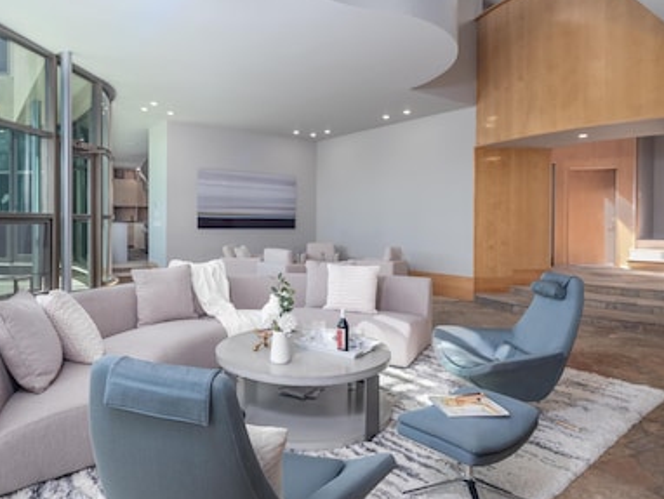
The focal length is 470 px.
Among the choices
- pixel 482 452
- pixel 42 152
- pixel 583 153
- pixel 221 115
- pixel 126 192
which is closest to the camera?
pixel 482 452

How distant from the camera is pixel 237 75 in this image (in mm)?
5746

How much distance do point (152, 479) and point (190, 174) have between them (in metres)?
7.87

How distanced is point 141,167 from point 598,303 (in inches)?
496

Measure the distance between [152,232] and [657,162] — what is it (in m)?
10.1

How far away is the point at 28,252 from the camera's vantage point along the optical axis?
4.83 m

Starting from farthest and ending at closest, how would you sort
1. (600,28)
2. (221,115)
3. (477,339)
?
1. (221,115)
2. (600,28)
3. (477,339)

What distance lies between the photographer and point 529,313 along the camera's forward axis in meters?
3.72

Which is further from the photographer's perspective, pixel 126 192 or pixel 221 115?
pixel 126 192

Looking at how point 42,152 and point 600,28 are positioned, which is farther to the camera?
point 600,28

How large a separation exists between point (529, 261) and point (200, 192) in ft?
19.4

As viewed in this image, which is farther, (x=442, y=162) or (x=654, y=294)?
(x=442, y=162)

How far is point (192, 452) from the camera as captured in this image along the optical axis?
43.6 inches

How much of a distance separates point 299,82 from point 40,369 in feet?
15.9

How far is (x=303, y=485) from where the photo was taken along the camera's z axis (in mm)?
1612

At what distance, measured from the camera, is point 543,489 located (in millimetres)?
2480

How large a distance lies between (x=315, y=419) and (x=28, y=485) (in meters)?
1.54

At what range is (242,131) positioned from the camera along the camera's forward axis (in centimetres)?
918

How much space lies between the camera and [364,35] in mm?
4563

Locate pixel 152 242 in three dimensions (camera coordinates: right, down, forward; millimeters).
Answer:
(-3529, -147, 8822)

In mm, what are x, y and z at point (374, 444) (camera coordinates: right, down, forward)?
(213, 1088, 2776)

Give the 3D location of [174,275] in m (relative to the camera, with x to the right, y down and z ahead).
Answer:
(-1.37, 0.22, 3.94)

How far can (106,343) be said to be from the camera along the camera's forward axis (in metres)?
3.11
